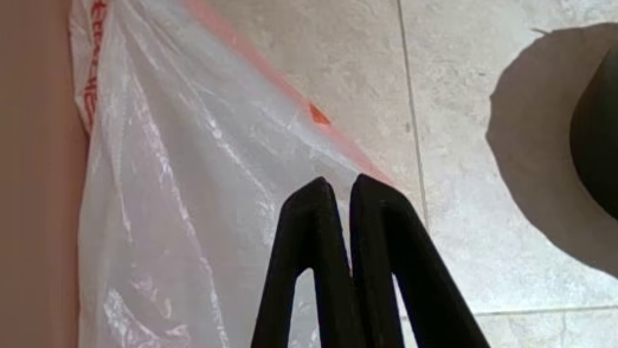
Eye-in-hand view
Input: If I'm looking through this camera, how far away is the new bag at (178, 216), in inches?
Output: 20.4 inches
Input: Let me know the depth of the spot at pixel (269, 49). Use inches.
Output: 31.6 inches
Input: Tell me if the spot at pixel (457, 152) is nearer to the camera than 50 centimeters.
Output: no
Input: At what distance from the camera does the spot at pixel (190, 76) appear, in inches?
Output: 21.7 inches
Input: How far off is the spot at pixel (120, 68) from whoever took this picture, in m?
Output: 0.515 meters
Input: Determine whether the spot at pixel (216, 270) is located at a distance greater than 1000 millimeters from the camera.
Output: no
